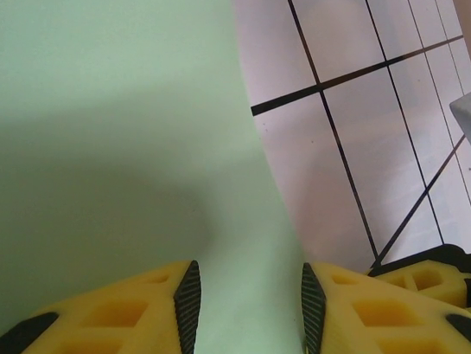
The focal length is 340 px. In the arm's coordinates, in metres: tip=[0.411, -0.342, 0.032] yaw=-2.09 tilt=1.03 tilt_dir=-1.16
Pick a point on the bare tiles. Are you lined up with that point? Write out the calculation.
Bare tiles: pixel (342, 47)
Where the gripper would land if lowered vertically: (202, 274)
Error right in the image ≈ 0.094 m
Error up in the image ≈ 0.125 m
Image right, in the arm's axes = (cos(yaw), sin(yaw)) = (cos(-2.09), sin(-2.09)) = (-0.496, -0.868)
Image up, in the arm's axes = (-sin(yaw), cos(yaw)) = (0.868, -0.496)
Move = error right * image right + error up * image up = 0.094 * (-0.496, -0.868) + 0.125 * (0.868, -0.496) = (0.062, -0.144) m
Target = tip + move = (0.411, -0.342) + (0.062, -0.144) = (0.473, -0.486) m
Length of the move = sqrt(0.062^2 + (-0.144)^2) = 0.157 m
Lined up (within 0.02 m)? 0.157 >= 0.02, so no
